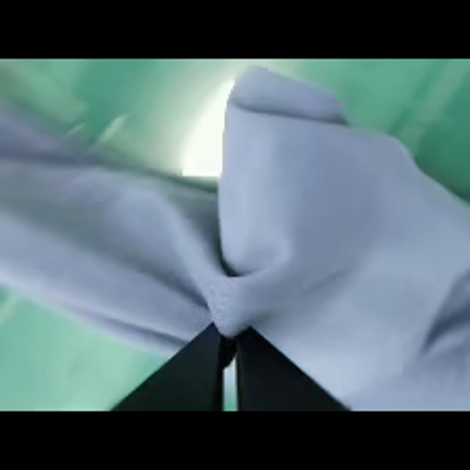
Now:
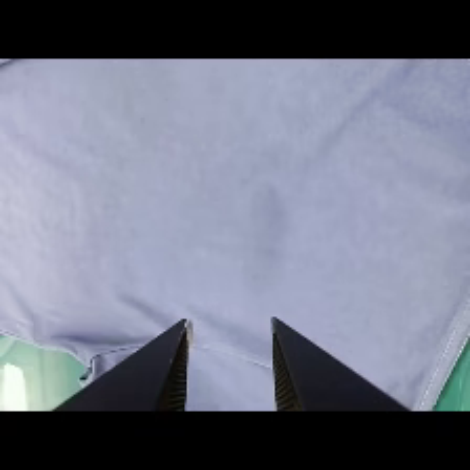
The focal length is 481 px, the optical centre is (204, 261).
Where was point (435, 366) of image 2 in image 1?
out of view
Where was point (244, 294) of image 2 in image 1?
out of view
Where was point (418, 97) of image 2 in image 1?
out of view
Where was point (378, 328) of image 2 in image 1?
out of view
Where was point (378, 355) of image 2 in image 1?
out of view
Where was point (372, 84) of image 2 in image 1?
out of view
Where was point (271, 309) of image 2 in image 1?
out of view
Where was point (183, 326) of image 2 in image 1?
on the gripper
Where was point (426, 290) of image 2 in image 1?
out of view
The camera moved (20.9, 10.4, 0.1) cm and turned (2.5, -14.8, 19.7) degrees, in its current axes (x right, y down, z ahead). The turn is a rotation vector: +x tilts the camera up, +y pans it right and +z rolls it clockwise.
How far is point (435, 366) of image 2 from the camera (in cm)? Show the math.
Same point in image 1: out of view, so can't triangulate
Estimated depth ≈ 29.7 cm
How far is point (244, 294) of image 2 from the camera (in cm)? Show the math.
Same point in image 1: out of view, so can't triangulate
Estimated depth ≈ 33.9 cm
